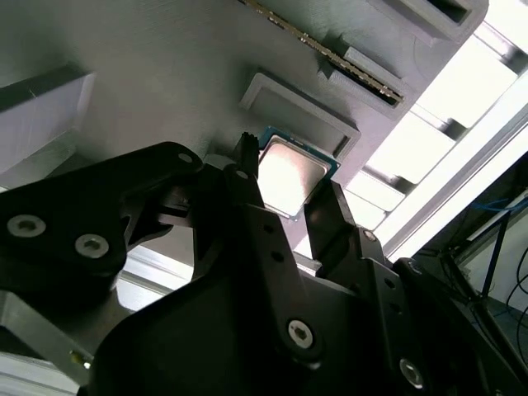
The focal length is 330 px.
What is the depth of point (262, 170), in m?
0.15
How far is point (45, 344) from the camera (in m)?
0.06
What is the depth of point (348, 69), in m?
0.13
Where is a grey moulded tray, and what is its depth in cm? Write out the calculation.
Position in the image: (286, 109)
Opposite edges: (248, 88), (353, 145)
Apparent size = sqrt((353 - 248)^2 + (145 - 88)^2) = 119 px
True size: about 5.7 cm
Depth = focal length * true size / apparent size = 330 * 5.7 / 119 = 15.8 cm
